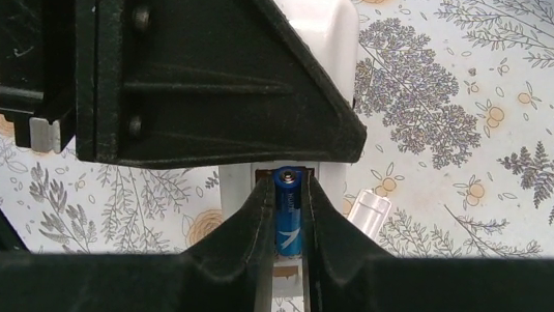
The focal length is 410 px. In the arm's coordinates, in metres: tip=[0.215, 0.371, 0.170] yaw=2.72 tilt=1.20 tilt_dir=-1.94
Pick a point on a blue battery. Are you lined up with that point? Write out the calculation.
Blue battery: at (287, 178)
Going straight down, the gripper lands at: (289, 186)
Offset right in the picture ≈ 0.001 m
Offset up in the picture ≈ -0.001 m
Picture right, in the arm's axes = (cos(yaw), sin(yaw)) = (cos(2.72), sin(2.72)) = (-0.912, 0.409)
Picture up, in the arm's axes = (-sin(yaw), cos(yaw)) = (-0.409, -0.912)
Move = offset right * picture right + offset up * picture up = 0.001 * (-0.912, 0.409) + (-0.001) * (-0.409, -0.912) = (-0.001, 0.001) m
Goal = tip + move = (0.215, 0.371) + (-0.001, 0.001) = (0.214, 0.372) m
Distance to move = sqrt((-0.001)^2 + 0.001^2) = 0.001 m
Lined up (within 0.02 m)? 0.001 < 0.02, so yes
